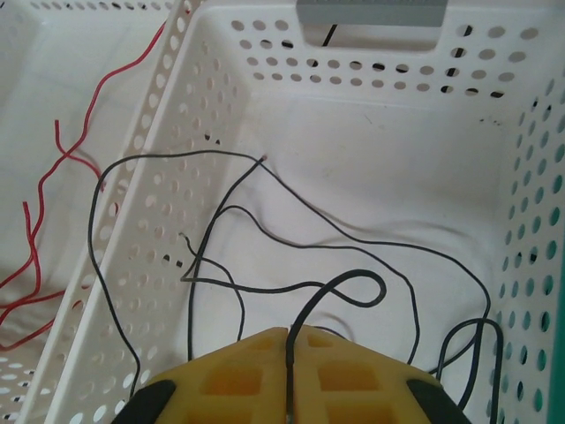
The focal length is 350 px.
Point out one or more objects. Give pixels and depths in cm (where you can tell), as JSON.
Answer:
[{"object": "black cable", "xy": [311, 300]}, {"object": "adjoining white basket", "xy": [353, 132], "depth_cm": 25.0}]

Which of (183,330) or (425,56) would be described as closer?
(425,56)

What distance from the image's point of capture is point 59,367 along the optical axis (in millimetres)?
176

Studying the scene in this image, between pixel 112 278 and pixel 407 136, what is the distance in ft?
0.671

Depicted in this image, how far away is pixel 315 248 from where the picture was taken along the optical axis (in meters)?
0.236

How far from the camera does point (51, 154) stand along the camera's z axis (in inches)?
12.59

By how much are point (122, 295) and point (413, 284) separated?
0.171 m

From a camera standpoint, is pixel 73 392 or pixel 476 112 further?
pixel 476 112

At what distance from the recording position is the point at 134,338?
210mm

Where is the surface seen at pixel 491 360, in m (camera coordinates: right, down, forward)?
(0.115, 0.080, 0.190)

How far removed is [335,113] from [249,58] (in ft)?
0.237

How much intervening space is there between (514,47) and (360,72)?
0.085 meters

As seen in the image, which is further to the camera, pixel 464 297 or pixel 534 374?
pixel 464 297

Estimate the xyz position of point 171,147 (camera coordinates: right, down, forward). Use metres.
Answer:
(-0.067, -0.041, 0.210)

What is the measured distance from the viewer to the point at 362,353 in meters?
0.073

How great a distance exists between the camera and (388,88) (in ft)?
0.769

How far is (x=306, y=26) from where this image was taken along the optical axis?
22.0 centimetres

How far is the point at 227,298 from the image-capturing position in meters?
0.242
